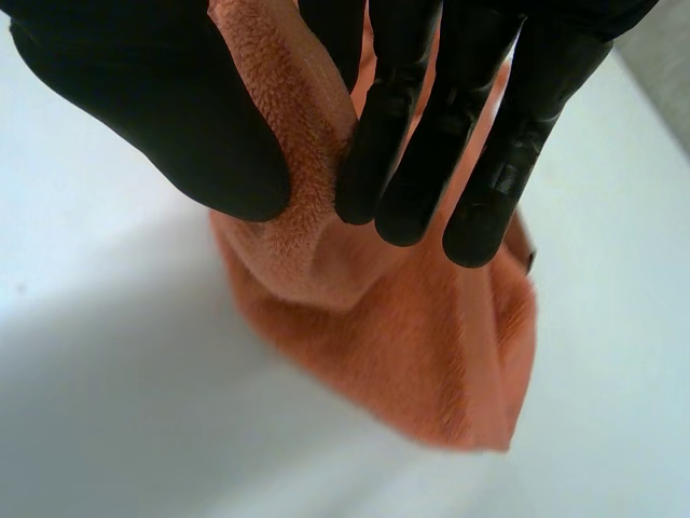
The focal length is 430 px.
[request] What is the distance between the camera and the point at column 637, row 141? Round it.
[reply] Around 52 cm.
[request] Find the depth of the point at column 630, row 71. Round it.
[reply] I'd estimate 59 cm.
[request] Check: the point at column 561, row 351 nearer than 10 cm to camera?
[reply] no
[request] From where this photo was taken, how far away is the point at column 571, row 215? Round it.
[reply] I'd estimate 40 cm.
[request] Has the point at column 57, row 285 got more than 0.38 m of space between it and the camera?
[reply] no
